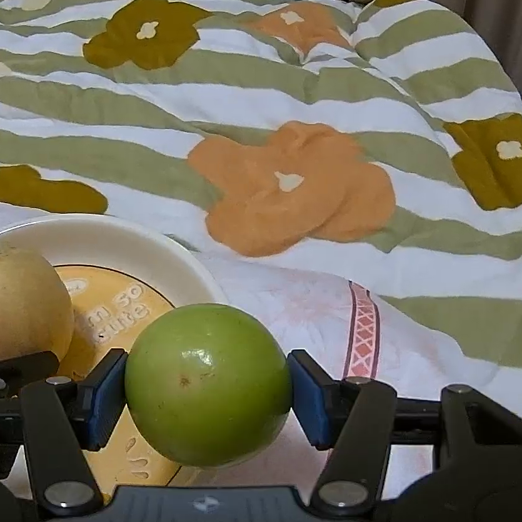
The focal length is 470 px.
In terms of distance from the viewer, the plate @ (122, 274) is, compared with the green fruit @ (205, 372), farther.
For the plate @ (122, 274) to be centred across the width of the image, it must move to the right.
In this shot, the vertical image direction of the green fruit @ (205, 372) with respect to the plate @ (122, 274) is down.
